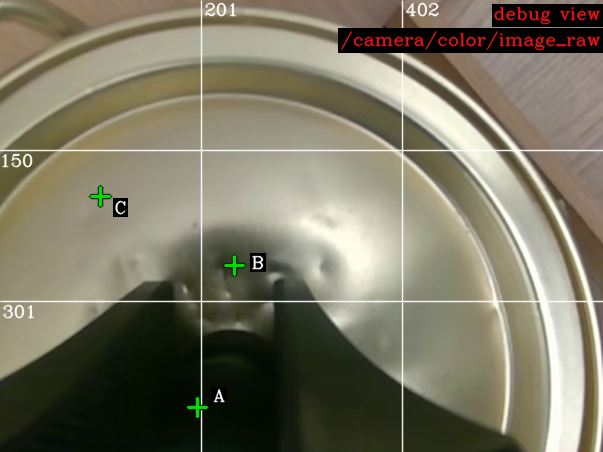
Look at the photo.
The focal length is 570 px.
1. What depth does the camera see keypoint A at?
0.121 metres
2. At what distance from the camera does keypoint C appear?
0.137 metres
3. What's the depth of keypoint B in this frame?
0.141 metres
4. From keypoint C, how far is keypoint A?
0.055 metres
